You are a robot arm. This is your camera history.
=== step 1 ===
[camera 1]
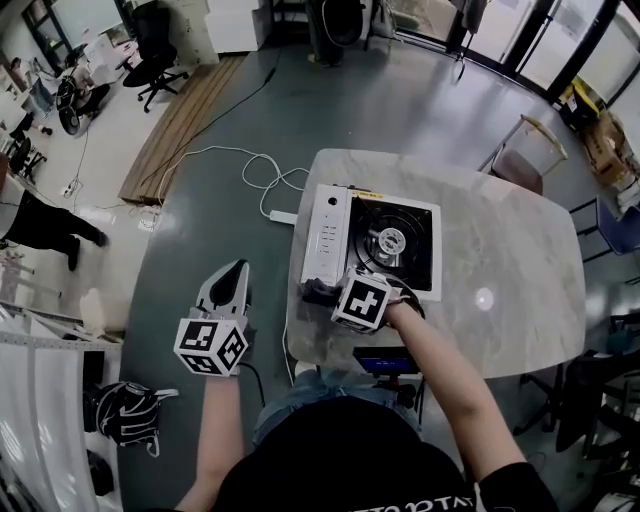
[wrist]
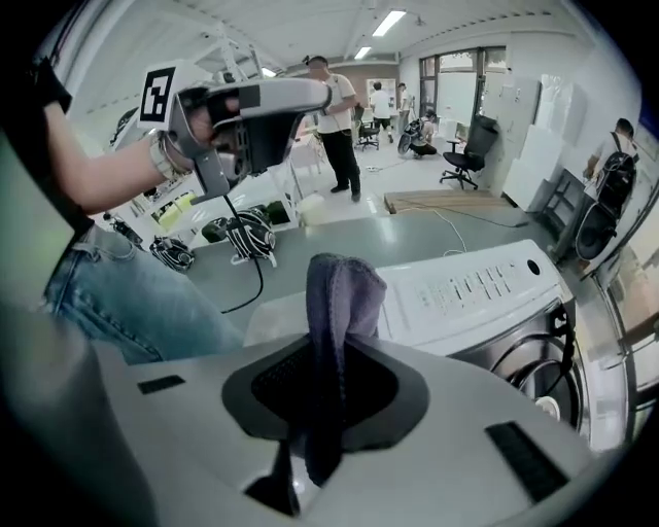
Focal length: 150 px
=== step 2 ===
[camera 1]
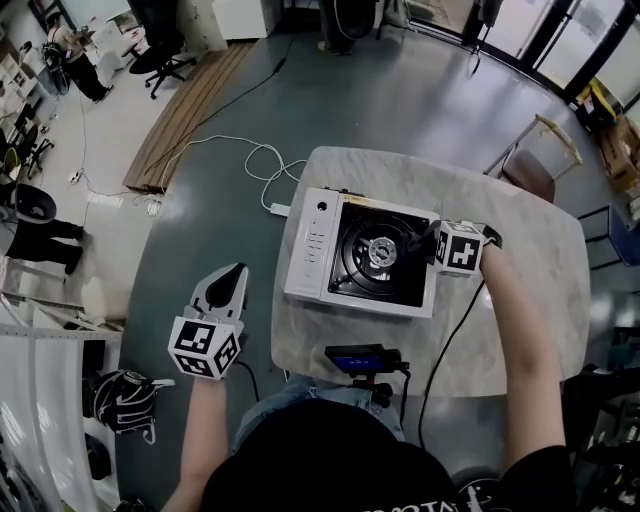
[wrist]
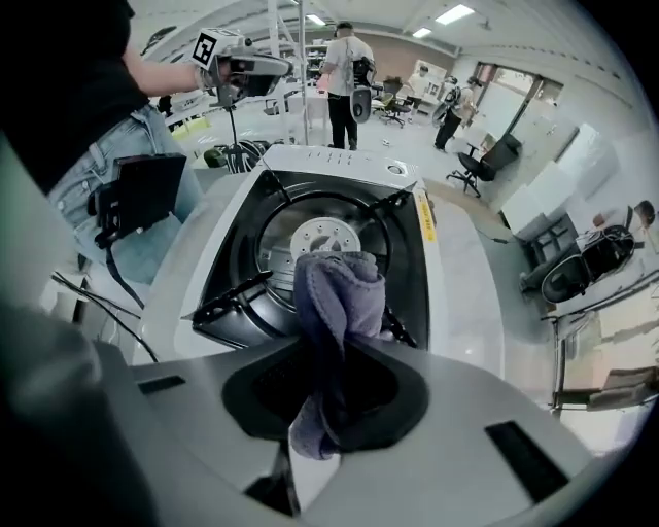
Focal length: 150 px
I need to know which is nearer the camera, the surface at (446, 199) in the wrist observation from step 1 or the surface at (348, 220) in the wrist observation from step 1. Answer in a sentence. Between the surface at (446, 199) in the wrist observation from step 1 and the surface at (348, 220) in the wrist observation from step 1, the one closer to the camera is the surface at (348, 220) in the wrist observation from step 1.
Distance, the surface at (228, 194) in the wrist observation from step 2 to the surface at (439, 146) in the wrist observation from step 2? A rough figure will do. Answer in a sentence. The direct distance between the surface at (228, 194) in the wrist observation from step 2 and the surface at (439, 146) in the wrist observation from step 2 works out to 399 cm.
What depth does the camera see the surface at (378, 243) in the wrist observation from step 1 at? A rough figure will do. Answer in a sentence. The distance between the camera and the surface at (378, 243) in the wrist observation from step 1 comes out to 119 cm.
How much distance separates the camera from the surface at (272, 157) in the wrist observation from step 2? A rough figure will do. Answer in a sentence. Measured from the camera, the surface at (272, 157) in the wrist observation from step 2 is 21 cm away.
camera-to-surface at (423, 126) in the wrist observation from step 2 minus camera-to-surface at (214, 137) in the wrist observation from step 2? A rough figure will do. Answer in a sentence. How much farther the surface at (423, 126) in the wrist observation from step 2 is than the surface at (214, 137) in the wrist observation from step 2 from the camera: 185 cm.
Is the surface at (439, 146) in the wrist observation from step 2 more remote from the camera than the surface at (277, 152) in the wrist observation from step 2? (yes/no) Yes
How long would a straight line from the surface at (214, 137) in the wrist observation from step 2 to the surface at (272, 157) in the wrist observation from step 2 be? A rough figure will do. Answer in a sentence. The Euclidean distance from the surface at (214, 137) in the wrist observation from step 2 to the surface at (272, 157) in the wrist observation from step 2 measures 198 cm.
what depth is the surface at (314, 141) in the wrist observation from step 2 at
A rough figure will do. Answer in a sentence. The z-distance from the camera to the surface at (314, 141) in the wrist observation from step 2 is 224 cm.
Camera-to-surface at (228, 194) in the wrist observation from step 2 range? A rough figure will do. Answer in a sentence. The surface at (228, 194) in the wrist observation from step 2 lies at roughly 28 cm from the camera.
